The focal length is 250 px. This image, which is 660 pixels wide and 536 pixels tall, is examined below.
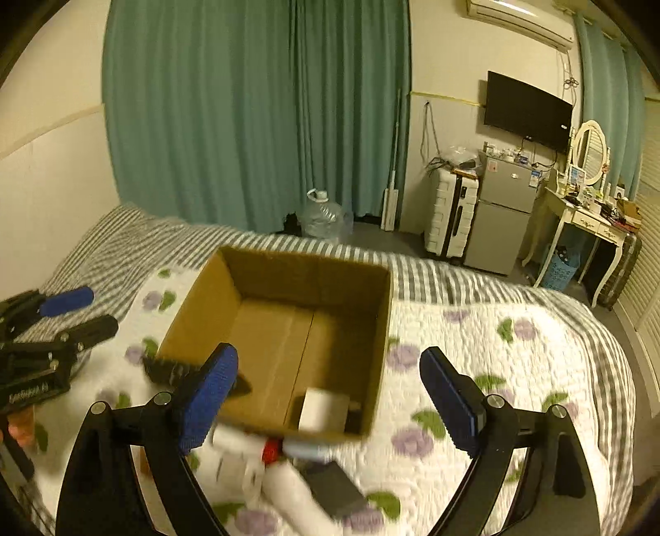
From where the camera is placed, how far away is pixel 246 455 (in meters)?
0.21

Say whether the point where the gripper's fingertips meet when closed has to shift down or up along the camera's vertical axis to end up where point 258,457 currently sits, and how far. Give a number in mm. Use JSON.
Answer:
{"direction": "down", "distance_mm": 154}

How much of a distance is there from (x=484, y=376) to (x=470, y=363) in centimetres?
2.7

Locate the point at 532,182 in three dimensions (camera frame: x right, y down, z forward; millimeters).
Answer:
(1259, -588, 1131)

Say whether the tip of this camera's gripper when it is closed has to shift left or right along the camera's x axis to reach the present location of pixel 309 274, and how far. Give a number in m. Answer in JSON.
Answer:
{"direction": "left", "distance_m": 0.027}

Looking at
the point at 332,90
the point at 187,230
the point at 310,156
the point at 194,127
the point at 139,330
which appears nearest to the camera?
the point at 139,330

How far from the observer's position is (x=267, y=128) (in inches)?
60.10

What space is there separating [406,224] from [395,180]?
38.4 cm

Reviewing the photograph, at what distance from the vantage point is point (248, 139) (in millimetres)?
1378

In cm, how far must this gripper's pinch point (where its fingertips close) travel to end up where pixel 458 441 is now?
7.9

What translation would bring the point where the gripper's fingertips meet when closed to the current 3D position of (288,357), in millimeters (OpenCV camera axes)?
(-55, 69, 190)

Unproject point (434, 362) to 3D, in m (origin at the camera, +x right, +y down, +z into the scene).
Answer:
(0.042, 0.035, 0.094)

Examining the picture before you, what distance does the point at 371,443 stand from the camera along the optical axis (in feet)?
0.80

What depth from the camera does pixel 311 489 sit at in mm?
184

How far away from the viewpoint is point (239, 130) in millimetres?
1290

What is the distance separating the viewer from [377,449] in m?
0.23

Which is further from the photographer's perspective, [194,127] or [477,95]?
[477,95]

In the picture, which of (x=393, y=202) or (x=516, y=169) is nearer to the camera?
(x=516, y=169)

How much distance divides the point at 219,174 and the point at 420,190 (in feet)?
4.80

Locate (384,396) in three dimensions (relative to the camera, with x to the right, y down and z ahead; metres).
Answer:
(0.066, 0.145, 0.280)

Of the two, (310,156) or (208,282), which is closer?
(208,282)

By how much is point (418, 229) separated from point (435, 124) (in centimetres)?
89.2

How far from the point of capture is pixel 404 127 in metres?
1.62

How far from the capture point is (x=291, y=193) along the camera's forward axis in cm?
208.3

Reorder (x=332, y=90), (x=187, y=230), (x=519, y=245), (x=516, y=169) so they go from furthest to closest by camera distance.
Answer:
(x=332, y=90) → (x=519, y=245) → (x=516, y=169) → (x=187, y=230)

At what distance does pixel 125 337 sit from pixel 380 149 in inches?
79.75

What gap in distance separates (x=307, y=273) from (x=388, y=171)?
1.86 m
